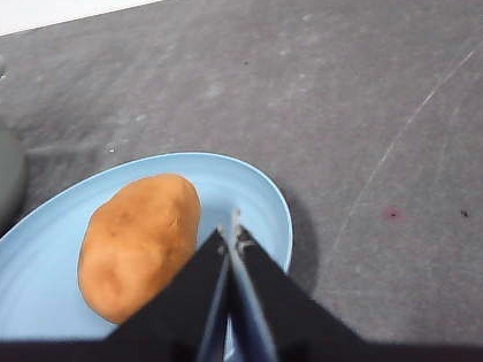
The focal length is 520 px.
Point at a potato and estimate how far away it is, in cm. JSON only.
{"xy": [138, 243], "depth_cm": 25.6}
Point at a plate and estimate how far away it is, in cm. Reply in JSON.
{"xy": [21, 294], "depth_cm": 31.8}
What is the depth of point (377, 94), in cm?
41.0
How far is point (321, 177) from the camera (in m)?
0.346
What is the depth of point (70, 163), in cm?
45.6
